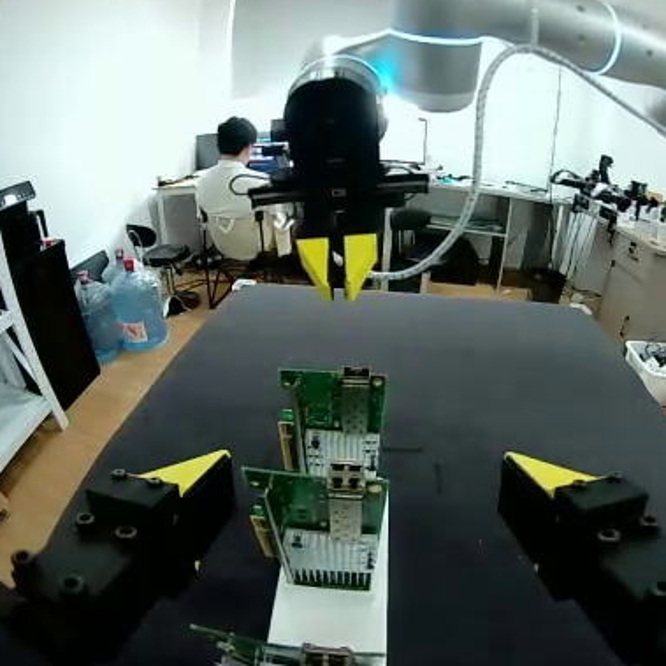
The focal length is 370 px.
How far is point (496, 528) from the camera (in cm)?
26.8
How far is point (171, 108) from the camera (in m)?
2.30
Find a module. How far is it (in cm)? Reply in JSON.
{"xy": [331, 427], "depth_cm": 23.0}
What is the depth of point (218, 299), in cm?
233.9
